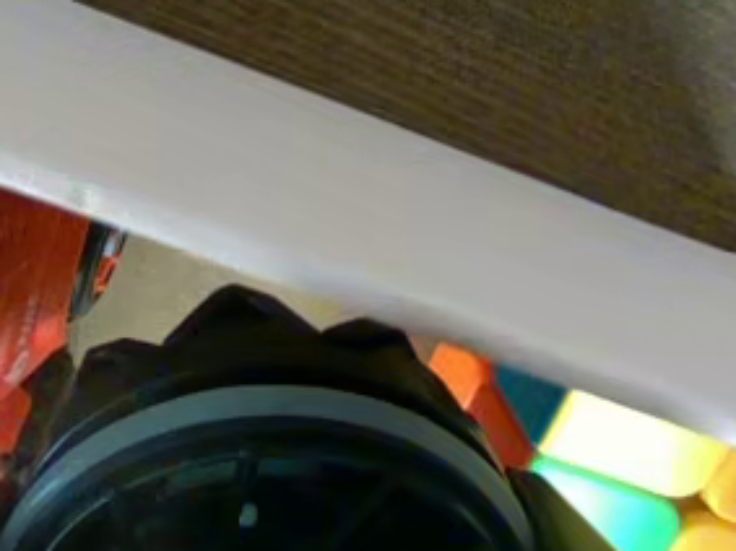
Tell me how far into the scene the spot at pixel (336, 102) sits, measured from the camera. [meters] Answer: 0.154 meters
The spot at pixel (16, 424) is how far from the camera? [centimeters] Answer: 13.1 centimeters
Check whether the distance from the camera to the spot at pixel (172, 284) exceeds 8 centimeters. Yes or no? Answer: Yes
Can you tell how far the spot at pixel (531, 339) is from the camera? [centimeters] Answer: 6.5 centimeters
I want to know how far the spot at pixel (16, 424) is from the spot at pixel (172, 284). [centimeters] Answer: 4.2 centimeters
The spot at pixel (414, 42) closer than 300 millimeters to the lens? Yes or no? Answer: Yes
